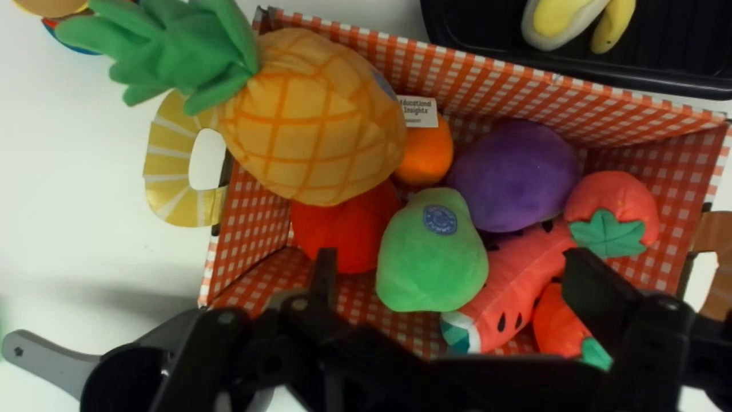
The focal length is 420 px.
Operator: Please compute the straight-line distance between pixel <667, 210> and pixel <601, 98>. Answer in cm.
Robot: Just about 8.1 centimeters.
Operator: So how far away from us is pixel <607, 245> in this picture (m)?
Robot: It's roughly 0.247 meters from the lens.
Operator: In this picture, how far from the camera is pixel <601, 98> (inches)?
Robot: It's about 8.9 inches away.
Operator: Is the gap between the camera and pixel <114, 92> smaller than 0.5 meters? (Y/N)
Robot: Y
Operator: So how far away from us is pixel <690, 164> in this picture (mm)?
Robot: I'd say 238 millimeters.
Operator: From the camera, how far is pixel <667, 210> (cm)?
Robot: Looks like 24.6 centimeters.
